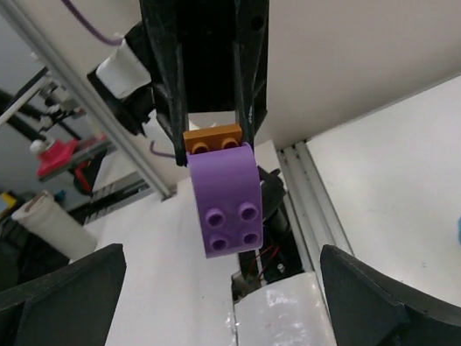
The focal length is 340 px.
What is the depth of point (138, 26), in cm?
33.5
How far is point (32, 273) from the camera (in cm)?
235.9
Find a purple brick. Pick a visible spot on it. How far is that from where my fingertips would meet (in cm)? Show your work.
Where the fingertips would meet: pixel (221, 252), depth ≈ 14.9 cm
Purple brick: pixel (226, 181), depth ≈ 15.9 cm
Forward = object depth - fingertip depth = 15.9 - 14.9 = 1.0 cm
Right of the fingertips ≈ 0.2 cm
Down from the fingertips ≈ -3.1 cm
Total distance = sqrt(forward^2 + right^2 + down^2) = sqrt(1.0^2 + 0.2^2 + (-3.1)^2) = 3.3 cm
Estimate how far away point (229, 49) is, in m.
0.230
